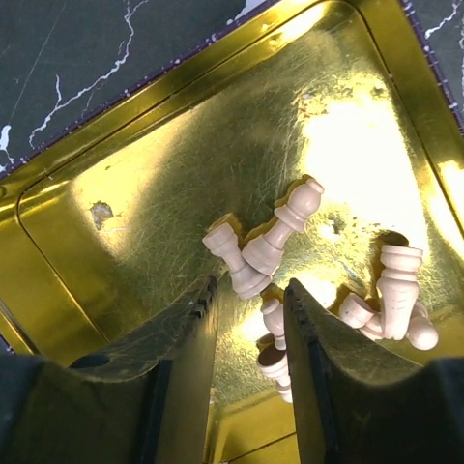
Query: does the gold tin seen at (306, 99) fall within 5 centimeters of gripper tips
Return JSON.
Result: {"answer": false}
